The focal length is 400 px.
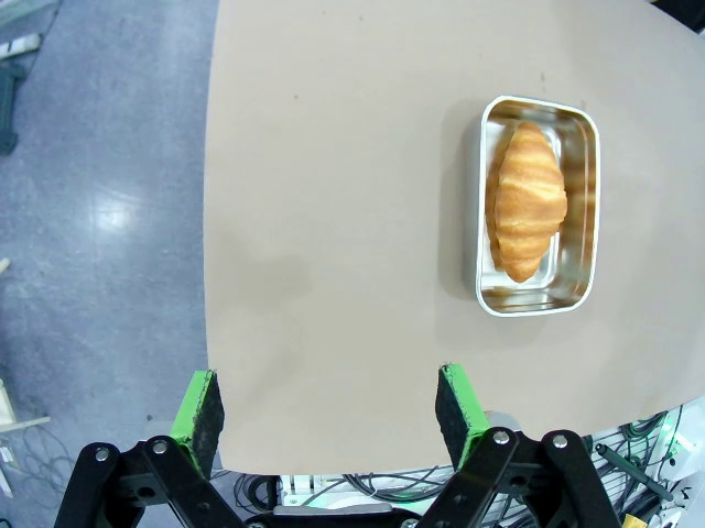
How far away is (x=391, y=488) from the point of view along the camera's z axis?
0.529 meters

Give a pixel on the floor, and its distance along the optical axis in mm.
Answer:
(99, 199), 1082 mm

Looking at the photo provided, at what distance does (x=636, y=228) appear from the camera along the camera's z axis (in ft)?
1.293

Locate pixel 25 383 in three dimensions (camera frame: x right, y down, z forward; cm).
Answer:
(-128.7, 44.8, 115.6)

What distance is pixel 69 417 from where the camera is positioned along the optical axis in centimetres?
120.8

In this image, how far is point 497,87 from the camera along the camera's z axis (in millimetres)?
341

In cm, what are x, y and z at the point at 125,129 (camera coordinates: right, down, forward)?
(-70.5, -43.6, 105.1)

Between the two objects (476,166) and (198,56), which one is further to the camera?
(198,56)

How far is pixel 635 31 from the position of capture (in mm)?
343

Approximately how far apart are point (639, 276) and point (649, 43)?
0.999 feet

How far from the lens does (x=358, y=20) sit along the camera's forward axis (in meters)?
0.313

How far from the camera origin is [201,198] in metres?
1.132

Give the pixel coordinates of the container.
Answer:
(583, 224)

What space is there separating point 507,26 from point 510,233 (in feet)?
0.697

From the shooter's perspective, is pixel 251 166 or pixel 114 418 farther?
pixel 114 418

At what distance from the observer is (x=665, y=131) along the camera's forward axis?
0.375 meters

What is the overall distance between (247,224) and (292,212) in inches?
1.61

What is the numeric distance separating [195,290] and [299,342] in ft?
3.051

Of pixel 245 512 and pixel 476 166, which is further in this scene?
pixel 245 512
